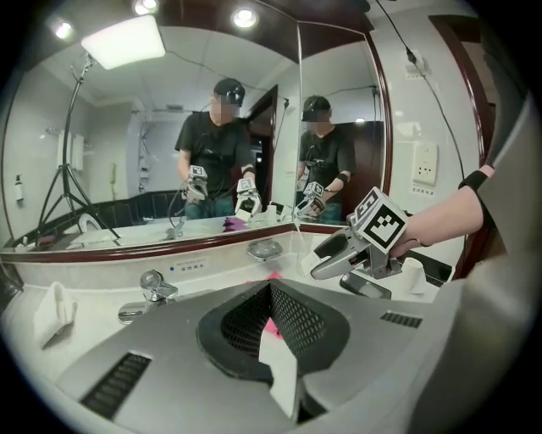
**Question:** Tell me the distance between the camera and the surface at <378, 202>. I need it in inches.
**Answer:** ~6.0 inches

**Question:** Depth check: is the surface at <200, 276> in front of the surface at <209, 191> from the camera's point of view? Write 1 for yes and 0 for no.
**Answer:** 1

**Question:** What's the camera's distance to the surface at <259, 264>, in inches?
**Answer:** ~17.1 inches

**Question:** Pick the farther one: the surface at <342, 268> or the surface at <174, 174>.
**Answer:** the surface at <174, 174>

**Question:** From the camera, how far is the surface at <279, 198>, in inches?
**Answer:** ~40.7 inches

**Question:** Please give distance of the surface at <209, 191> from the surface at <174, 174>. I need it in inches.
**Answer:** ~62.6 inches

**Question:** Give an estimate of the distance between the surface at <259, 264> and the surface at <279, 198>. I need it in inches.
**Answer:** ~27.0 inches

